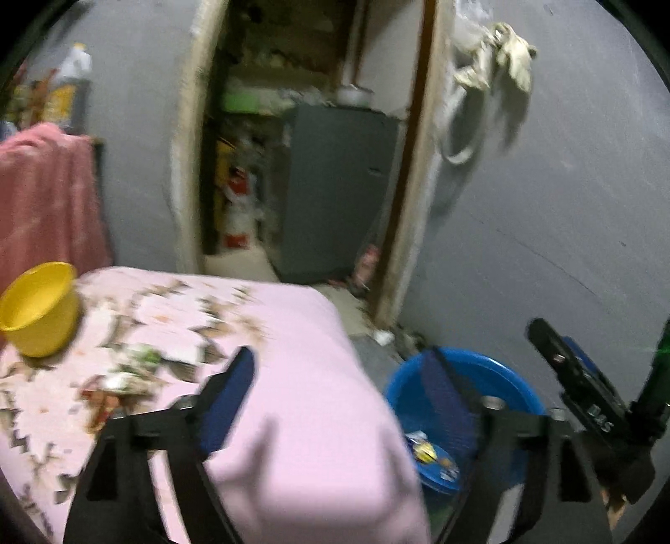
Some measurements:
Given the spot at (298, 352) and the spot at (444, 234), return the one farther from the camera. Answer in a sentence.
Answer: My answer is the spot at (444, 234).
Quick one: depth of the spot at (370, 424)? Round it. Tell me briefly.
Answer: 7 in from the camera.
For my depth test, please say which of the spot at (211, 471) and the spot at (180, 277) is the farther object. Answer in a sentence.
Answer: That would be the spot at (180, 277).
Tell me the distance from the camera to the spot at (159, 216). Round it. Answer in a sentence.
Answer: The depth is 21 in.
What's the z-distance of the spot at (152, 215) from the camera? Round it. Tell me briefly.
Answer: Roughly 20 in from the viewpoint.
